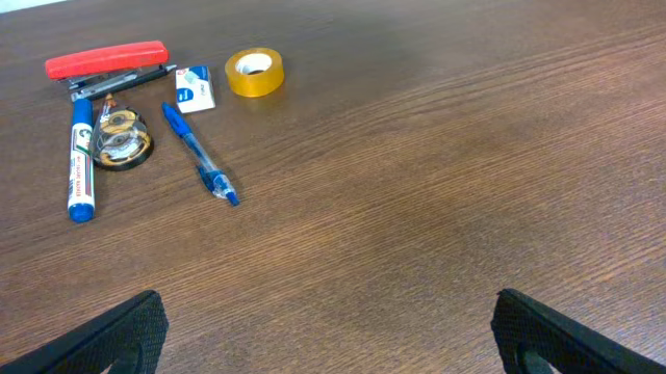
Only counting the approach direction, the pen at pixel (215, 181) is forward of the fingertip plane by 159 millimetres.
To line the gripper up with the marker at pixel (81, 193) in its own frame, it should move 182 millimetres left and 38 millimetres down.
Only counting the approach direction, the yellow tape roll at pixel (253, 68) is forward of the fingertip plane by 276 millimetres.
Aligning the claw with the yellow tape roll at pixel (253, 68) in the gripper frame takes 78 millimetres left and 33 millimetres up.
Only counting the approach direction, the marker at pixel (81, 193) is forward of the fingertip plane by 144 millimetres.
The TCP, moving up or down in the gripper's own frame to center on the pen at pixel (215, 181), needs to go 35 millimetres down.
